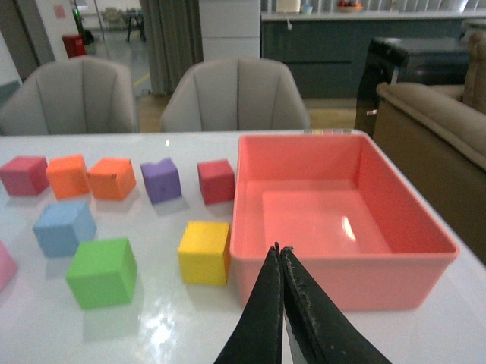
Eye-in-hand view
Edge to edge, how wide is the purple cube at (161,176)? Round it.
It measures about 6 centimetres.
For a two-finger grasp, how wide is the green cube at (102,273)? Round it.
It measures about 9 centimetres.
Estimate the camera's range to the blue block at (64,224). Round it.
Roughly 43 centimetres from the viewpoint.
